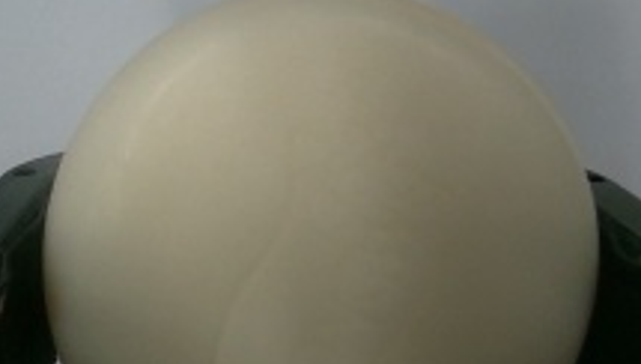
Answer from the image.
How do pixel [475, 264] and pixel [490, 1] compare, which is closer to the camera?
pixel [475, 264]

Can you tell how much farther the camera is from pixel [31, 120] than from the cream oval soap bar located at [320, 258], in centimeters? Just the number.
9.3

How far from the camera would you say pixel [31, 46] is, in centimeters? Just the number.
15.6

What's the camera's distance to pixel [621, 281], in centimeters? Just the number.
7.9

How far away from the viewer does pixel [293, 362] sit, in centimeters? Just the number.
6.6

Depth of pixel [186, 58] from the viewer, in centimeters? Just the number.
6.5

From pixel [293, 362], how far is pixel [186, 58], in centimeters? Just the number.
3.3

